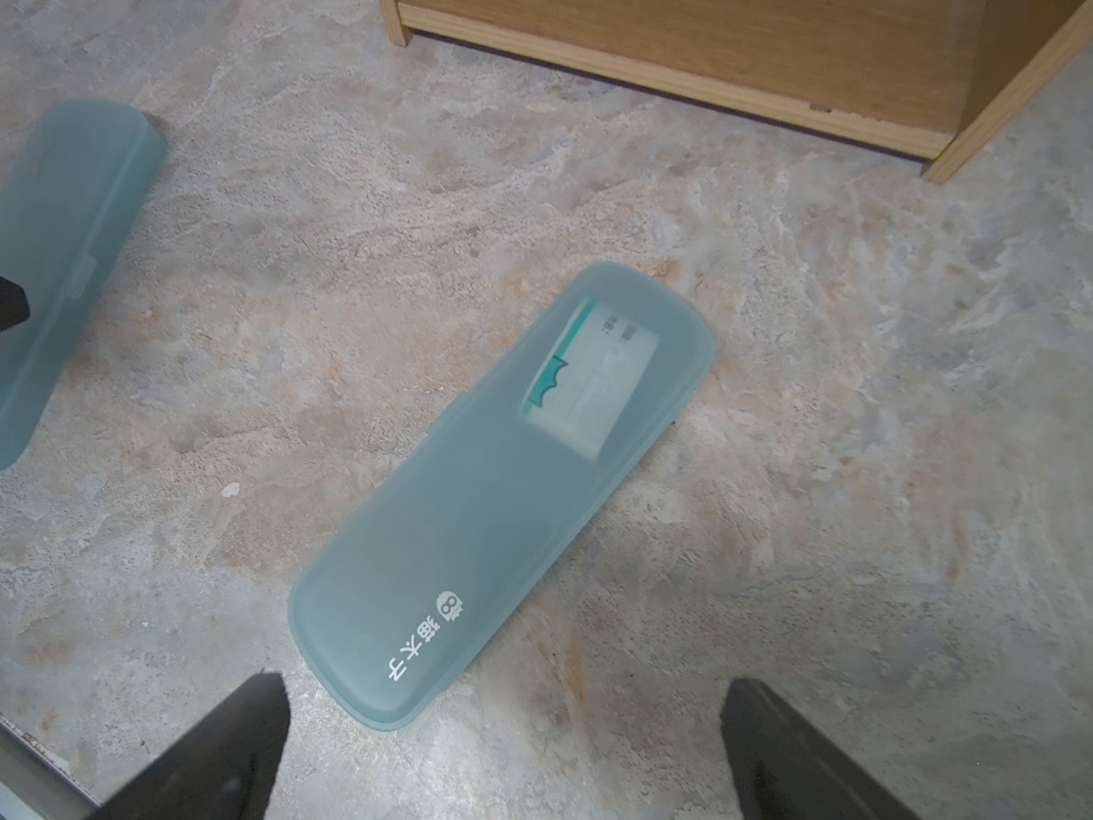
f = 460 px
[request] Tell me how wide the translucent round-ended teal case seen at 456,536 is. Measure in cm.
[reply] 8 centimeters
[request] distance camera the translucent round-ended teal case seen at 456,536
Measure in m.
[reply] 0.19 meters
